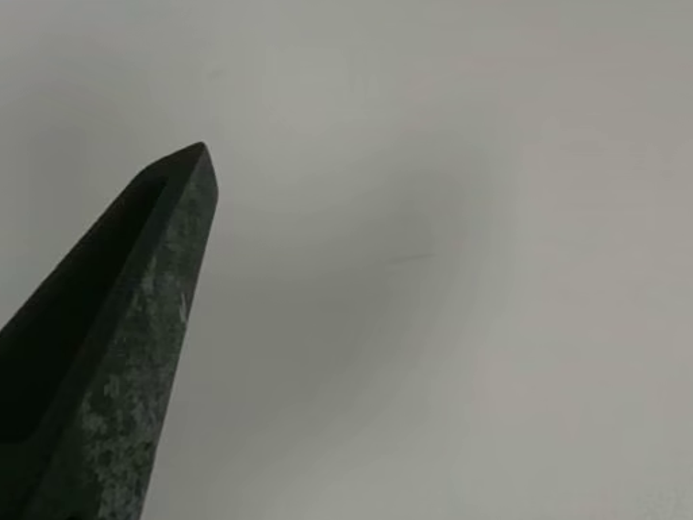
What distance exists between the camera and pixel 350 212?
0.909 ft

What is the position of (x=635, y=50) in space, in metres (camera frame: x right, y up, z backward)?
(0.094, 0.068, -0.271)

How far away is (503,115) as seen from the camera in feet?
0.90

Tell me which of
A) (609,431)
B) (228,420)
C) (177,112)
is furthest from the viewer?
(177,112)

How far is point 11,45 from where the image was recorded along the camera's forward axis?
1.018 ft

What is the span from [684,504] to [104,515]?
20.0cm

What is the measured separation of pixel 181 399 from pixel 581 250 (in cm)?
12.9

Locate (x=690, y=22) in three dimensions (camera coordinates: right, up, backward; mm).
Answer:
(113, 78, -269)

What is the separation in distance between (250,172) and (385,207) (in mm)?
46

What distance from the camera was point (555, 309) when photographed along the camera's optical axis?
0.851 ft

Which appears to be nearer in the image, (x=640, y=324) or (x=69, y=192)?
(x=640, y=324)

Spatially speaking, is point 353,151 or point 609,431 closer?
point 609,431

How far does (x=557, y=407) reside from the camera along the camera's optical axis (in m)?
0.25

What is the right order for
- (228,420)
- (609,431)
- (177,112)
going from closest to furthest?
(609,431) → (228,420) → (177,112)

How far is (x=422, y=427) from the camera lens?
26.0 centimetres

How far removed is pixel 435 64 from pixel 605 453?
0.437ft

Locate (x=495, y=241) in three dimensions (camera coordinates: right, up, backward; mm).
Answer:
(47, 6, -267)

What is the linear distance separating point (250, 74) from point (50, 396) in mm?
222

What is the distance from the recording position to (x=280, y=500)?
26.3 cm

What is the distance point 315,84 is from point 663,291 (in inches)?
5.11

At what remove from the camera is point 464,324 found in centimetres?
26.4

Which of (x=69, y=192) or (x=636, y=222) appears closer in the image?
(x=636, y=222)

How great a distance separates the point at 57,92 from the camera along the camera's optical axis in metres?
0.30
